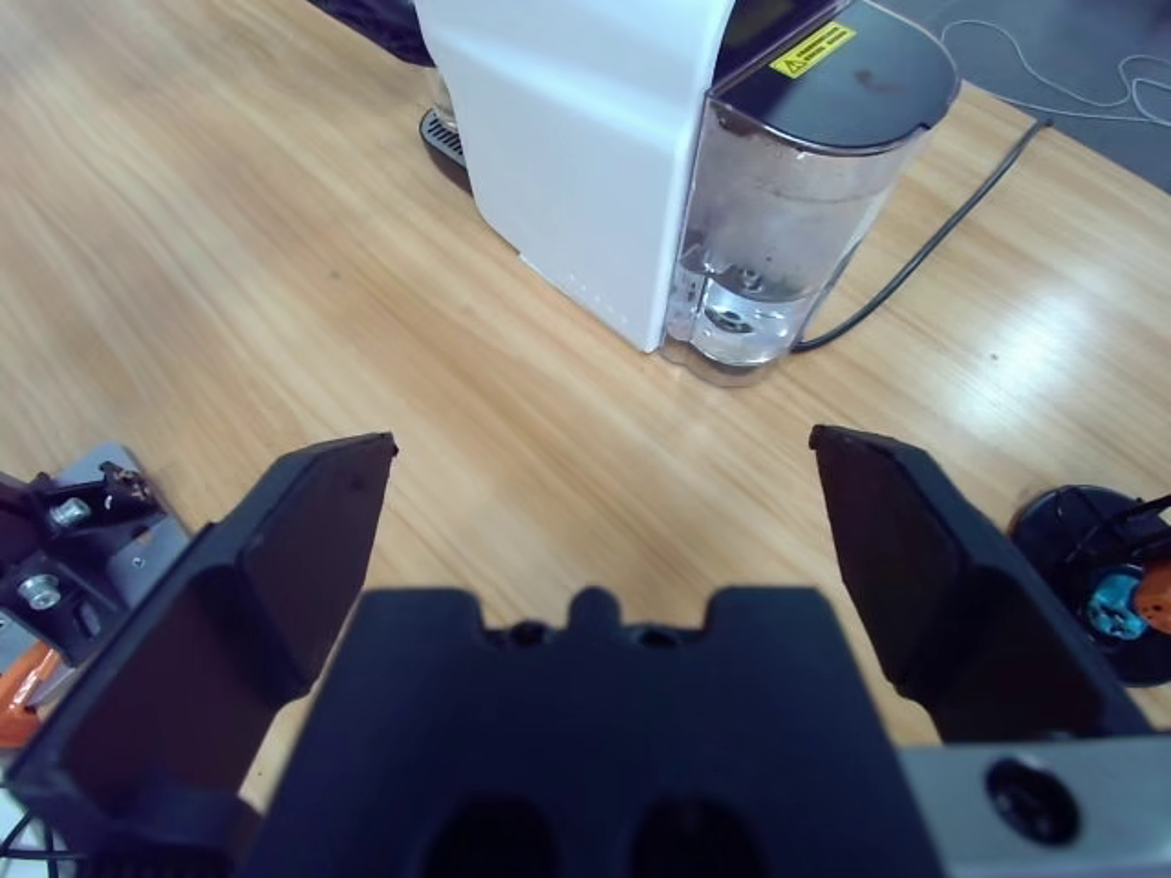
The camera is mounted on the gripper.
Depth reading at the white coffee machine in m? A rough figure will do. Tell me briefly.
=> It's about 0.24 m away.
